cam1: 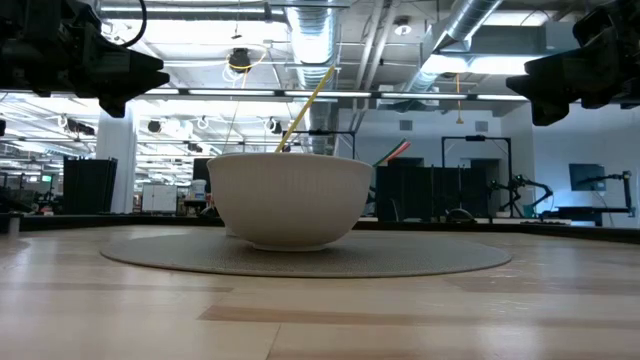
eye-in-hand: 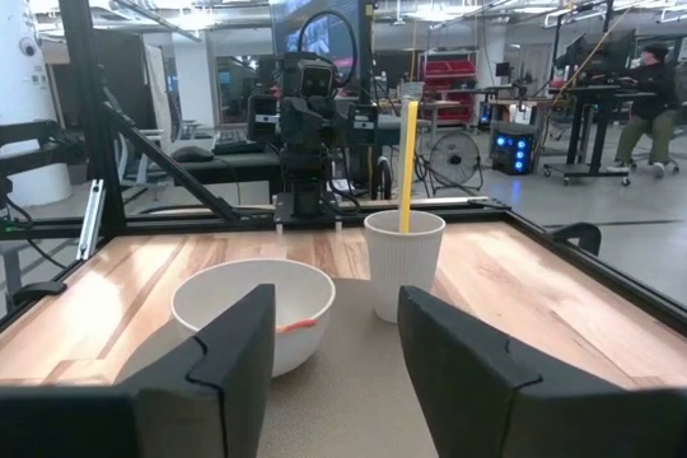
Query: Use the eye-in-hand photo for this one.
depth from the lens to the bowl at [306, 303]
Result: 40.5 cm
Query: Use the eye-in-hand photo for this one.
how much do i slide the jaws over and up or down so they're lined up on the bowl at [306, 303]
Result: left: 0.4 cm, then down: 15.3 cm
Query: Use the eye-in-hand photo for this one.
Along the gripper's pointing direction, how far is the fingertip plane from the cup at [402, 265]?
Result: 27.5 cm
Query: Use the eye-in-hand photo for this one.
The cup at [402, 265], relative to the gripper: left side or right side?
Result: right
